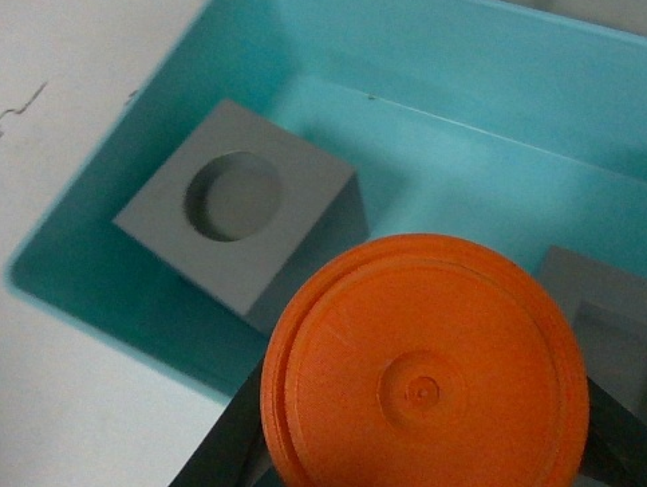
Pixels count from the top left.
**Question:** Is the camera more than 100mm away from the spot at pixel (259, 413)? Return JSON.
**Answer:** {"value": false}

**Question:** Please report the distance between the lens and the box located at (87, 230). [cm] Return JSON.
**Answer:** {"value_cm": 27.4}

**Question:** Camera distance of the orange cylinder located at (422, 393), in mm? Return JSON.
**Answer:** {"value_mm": 72}

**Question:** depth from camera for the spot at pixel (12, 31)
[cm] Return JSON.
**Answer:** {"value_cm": 46.7}

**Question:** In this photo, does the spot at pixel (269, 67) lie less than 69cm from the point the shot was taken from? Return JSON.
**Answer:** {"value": true}

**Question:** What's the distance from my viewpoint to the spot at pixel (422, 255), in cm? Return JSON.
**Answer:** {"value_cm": 7.6}

